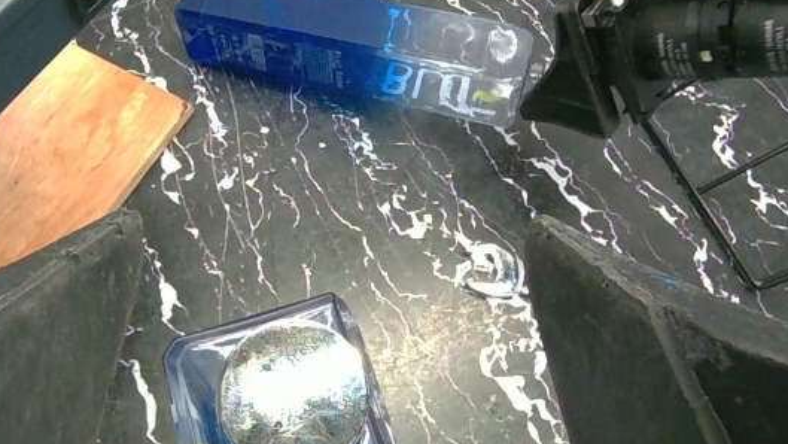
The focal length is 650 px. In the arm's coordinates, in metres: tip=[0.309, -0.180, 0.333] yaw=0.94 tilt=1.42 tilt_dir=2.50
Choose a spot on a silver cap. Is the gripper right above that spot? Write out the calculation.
Silver cap: pixel (294, 380)
Where the gripper would land: (293, 430)
Error right in the image ≈ -0.007 m
Error up in the image ≈ -0.033 m, after correcting for the viewing angle (in raw pixels, the point is above the landing spot)
Image right, in the arm's axes = (cos(yaw), sin(yaw)) = (cos(0.94), sin(0.94)) = (0.590, 0.808)
Image up, in the arm's axes = (-sin(yaw), cos(yaw)) = (-0.808, 0.590)
Move = error right · image right + error up · image up = -0.007 · (0.590, 0.808) + (-0.033) · (-0.808, 0.590) = (0.023, -0.025) m
Goal = tip + move = (0.309, -0.180) + (0.023, -0.025) = (0.332, -0.205) m
Length of the move = √(0.023² + (-0.025)²) = 0.034 m
Lined up (within 0.02 m)? 0.034 ≥ 0.02, so no
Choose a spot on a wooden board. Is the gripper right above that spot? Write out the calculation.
Wooden board: pixel (48, 172)
Where the gripper would land: (293, 430)
Error right in the image ≈ -0.192 m
Error up in the image ≈ 0.175 m
Image right, in the arm's axes = (cos(yaw), sin(yaw)) = (cos(0.94), sin(0.94)) = (0.590, 0.808)
Image up, in the arm's axes = (-sin(yaw), cos(yaw)) = (-0.808, 0.590)
Move = error right · image right + error up · image up = -0.192 · (0.590, 0.808) + 0.175 · (-0.808, 0.590) = (-0.255, -0.052) m
Goal = tip + move = (0.309, -0.180) + (-0.255, -0.052) = (0.054, -0.232) m
Length of the move = √((-0.255)² + (-0.052)²) = 0.260 m
Lined up (within 0.02 m)? 0.260 ≥ 0.02, so no
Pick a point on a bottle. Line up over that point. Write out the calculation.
Bottle: pixel (341, 42)
Where the gripper would land: (293, 430)
Error right in the image ≈ 0.024 m
Error up in the image ≈ 0.270 m
Image right, in the arm's axes = (cos(yaw), sin(yaw)) = (cos(0.94), sin(0.94)) = (0.590, 0.808)
Image up, in the arm's axes = (-sin(yaw), cos(yaw)) = (-0.808, 0.590)
Move = error right · image right + error up · image up = 0.024 · (0.590, 0.808) + 0.270 · (-0.808, 0.590) = (-0.204, 0.179) m
Goal = tip + move = (0.309, -0.180) + (-0.204, 0.179) = (0.105, -0.001) m
Length of the move = √((-0.204)² + 0.179²) = 0.271 m
Lined up to begin with (within 0.02 m)? 0.271 ≥ 0.02, so no
